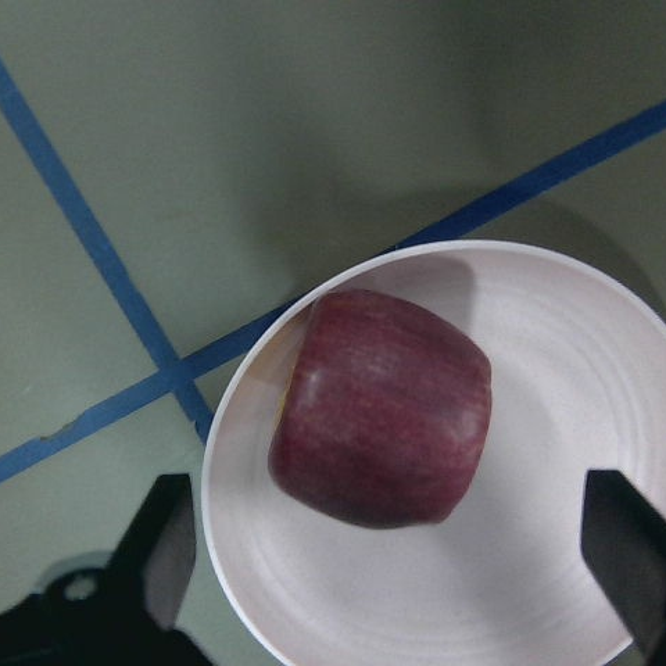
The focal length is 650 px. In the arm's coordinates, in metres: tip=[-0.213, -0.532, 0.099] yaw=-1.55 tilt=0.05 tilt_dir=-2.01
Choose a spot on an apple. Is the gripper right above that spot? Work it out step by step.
Apple: pixel (380, 411)
Spot straight below the gripper: (377, 441)
Offset right in the image ≈ 0.000 m
Offset up in the image ≈ 0.009 m
Image right, in the arm's axes = (cos(yaw), sin(yaw)) = (cos(-1.55), sin(-1.55)) = (0.021, -1.000)
Image up, in the arm's axes = (-sin(yaw), cos(yaw)) = (1.000, 0.021)
Move = offset right · image right + offset up · image up = 0.000 · (0.021, -1.000) + 0.009 · (1.000, 0.021) = (0.009, 0.000) m
New position = tip + move = (-0.213, -0.532) + (0.009, 0.000) = (-0.204, -0.532) m
Length of the move = √(0.009² + 0.000²) = 0.009 m
Lined up (within 0.02 m)? 0.009 < 0.02, so yes
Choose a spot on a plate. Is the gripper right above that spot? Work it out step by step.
Plate: pixel (577, 416)
Spot straight below the gripper: (377, 441)
Offset right in the image ≈ 0.087 m
Offset up in the image ≈ -0.022 m (measured in the arm's xy plane; from this camera angle, the point appears above the landing spot)
Image right, in the arm's axes = (cos(yaw), sin(yaw)) = (cos(-1.55), sin(-1.55)) = (0.021, -1.000)
Image up, in the arm's axes = (-sin(yaw), cos(yaw)) = (1.000, 0.021)
Move = offset right · image right + offset up · image up = 0.087 · (0.021, -1.000) + (-0.022) · (1.000, 0.021) = (-0.020, -0.087) m
New position = tip + move = (-0.213, -0.532) + (-0.020, -0.087) = (-0.233, -0.619) m
Length of the move = √((-0.020)² + (-0.087)²) = 0.089 m
Lined up (within 0.02 m)? 0.089 ≥ 0.02, so no
